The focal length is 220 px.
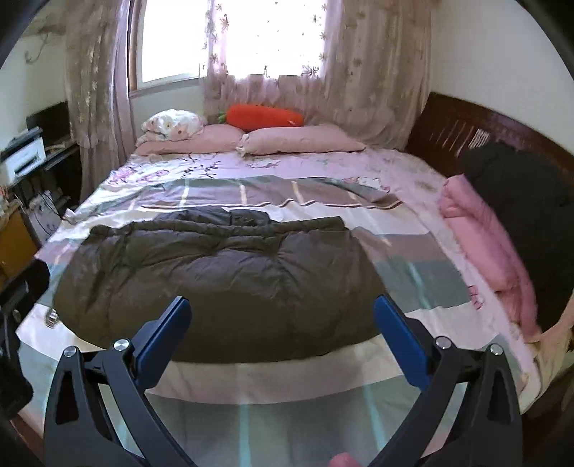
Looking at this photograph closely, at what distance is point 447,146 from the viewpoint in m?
1.07

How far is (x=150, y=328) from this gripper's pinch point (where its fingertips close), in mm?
79

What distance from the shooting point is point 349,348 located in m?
0.31

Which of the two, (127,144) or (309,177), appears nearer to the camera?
(309,177)

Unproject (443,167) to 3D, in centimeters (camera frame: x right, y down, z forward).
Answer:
(103.8, -44.3, 111.8)

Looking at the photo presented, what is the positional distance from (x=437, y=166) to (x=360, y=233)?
1.11m

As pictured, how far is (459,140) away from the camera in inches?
37.99

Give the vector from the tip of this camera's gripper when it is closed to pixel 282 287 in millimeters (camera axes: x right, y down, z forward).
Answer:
(-2, 33, 162)

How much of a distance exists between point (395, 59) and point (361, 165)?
0.95 metres

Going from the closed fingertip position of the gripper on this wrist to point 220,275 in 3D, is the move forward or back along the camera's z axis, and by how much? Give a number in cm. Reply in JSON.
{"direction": "forward", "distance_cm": 15.3}

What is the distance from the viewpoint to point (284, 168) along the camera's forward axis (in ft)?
3.05

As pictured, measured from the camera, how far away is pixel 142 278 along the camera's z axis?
272 mm

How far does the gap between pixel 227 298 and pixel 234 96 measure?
1380 millimetres

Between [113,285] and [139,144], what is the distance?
115.5cm

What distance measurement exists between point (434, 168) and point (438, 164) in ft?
0.15

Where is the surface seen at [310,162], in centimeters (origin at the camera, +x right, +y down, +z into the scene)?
(12.8, -33.9, 99.7)

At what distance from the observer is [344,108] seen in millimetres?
1285

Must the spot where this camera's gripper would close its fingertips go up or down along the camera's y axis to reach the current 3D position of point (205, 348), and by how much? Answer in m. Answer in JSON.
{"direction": "down", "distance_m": 0.117}

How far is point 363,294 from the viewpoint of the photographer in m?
0.30

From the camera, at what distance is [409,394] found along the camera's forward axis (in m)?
0.24

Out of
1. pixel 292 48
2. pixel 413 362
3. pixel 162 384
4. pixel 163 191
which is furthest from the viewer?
pixel 292 48

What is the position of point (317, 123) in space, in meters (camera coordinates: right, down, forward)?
(0.232, -0.756, 1.360)

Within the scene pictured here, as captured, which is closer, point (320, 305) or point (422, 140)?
point (320, 305)

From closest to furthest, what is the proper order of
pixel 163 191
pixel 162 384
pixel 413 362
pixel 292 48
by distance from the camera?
pixel 413 362 < pixel 162 384 < pixel 163 191 < pixel 292 48

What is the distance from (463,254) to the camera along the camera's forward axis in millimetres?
527

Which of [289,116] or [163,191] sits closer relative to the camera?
[163,191]
